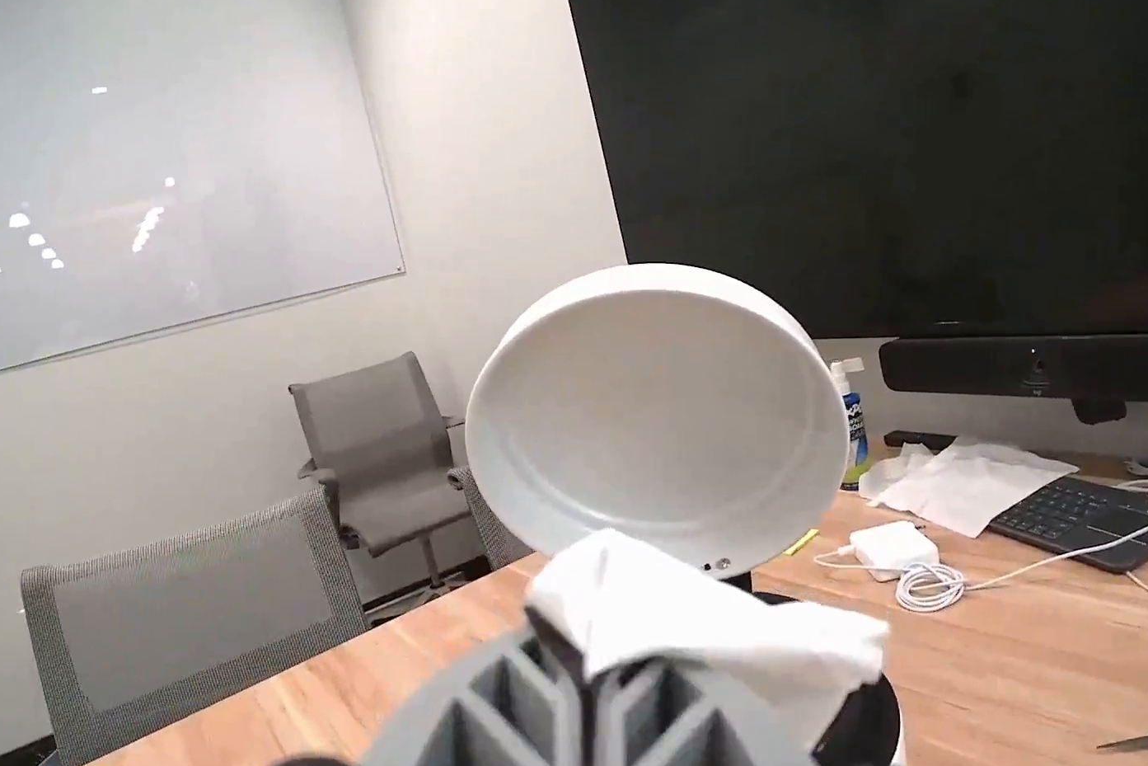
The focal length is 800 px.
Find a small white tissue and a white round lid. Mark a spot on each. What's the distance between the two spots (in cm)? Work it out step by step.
Small white tissue: at (966, 483), depth ≈ 102.0 cm
White round lid: at (658, 403), depth ≈ 38.5 cm
Difference in the image plane ≈ 46.6 cm
Depth difference = 102.0 − 38.5 = 63.5 cm
Straight-line distance = √(difference in the image plane² + depth difference²) = √(46.6² + 63.5²) = 78.8 cm
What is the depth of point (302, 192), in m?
2.634
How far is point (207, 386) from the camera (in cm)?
249.4
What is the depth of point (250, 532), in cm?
112.2
